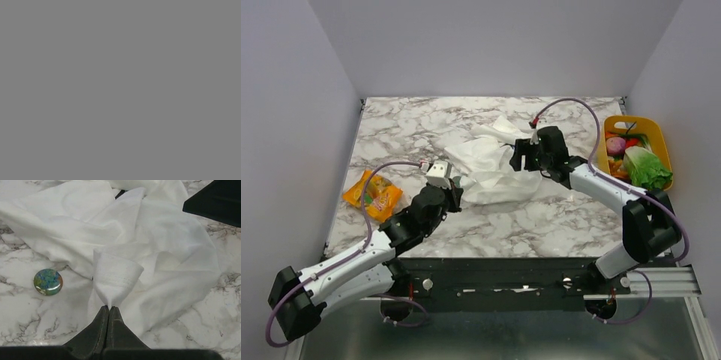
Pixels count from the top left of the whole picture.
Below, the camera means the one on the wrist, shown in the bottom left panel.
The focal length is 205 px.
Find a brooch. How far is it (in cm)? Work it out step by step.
Location: (48, 282)
Endpoints: (38, 272), (58, 291)
Apparent size = sqrt((58 - 38)^2 + (291 - 272)^2) = 28 px
Physical size: about 4.4 cm
Distance = focal length * physical size / apparent size = 205 * 4.4 / 28 = 32.2 cm
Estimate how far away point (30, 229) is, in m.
0.303
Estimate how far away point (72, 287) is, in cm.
33.0
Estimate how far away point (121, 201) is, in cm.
33.5
